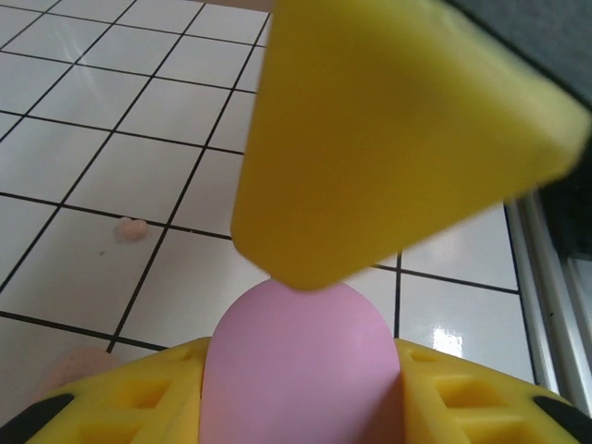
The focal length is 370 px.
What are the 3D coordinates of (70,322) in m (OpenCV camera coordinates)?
(-0.163, 0.072, 0.264)

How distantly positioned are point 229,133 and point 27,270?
21.9 centimetres

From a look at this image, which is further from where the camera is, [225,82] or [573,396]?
[225,82]

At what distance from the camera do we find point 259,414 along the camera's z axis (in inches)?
2.66

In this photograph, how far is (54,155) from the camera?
0.356 metres

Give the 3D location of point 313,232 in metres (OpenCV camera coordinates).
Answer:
(0.002, 0.001, 0.047)

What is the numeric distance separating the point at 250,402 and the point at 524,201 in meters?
0.373

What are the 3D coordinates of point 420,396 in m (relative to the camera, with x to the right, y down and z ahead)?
(0.022, 0.031, 0.065)

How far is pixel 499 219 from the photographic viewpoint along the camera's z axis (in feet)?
1.113

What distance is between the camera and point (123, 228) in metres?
0.300

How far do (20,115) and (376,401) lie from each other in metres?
0.466

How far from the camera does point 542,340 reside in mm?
273

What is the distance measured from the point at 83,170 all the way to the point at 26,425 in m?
0.342

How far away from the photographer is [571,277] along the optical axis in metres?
0.308

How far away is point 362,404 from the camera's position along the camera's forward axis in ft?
0.226

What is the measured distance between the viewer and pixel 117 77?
43.2cm

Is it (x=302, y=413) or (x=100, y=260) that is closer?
(x=302, y=413)

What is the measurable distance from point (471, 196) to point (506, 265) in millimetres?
320

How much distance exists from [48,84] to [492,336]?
20.41 inches

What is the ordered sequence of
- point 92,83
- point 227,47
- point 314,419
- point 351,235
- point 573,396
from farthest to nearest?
point 227,47 → point 92,83 → point 573,396 → point 314,419 → point 351,235

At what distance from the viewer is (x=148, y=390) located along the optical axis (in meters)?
0.070

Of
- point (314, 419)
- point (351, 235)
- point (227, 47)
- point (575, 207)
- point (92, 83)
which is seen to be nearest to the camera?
point (351, 235)

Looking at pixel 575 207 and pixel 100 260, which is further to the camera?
pixel 575 207
